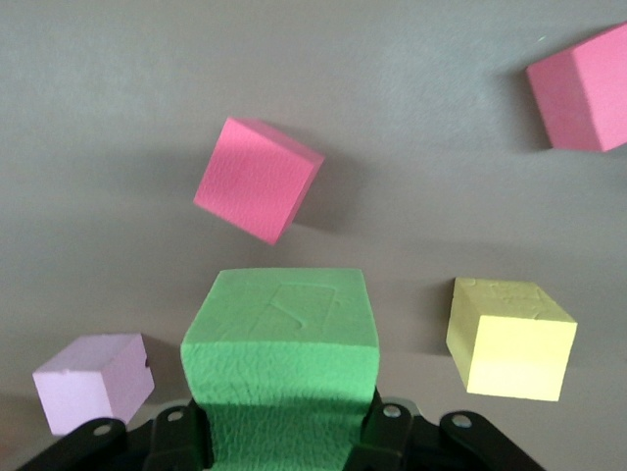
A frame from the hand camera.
Compare the depth of the spot at [47, 444] and the green block near [282, 368]; which is closer to the camera?
Answer: Going with the green block near [282, 368].
Tell me if the spot at [320, 392] is beyond 0.16 m from the camera.
Answer: No.
Tell me the distance from the viewpoint to the spot at [589, 370].
Answer: 0.306 m from the camera.
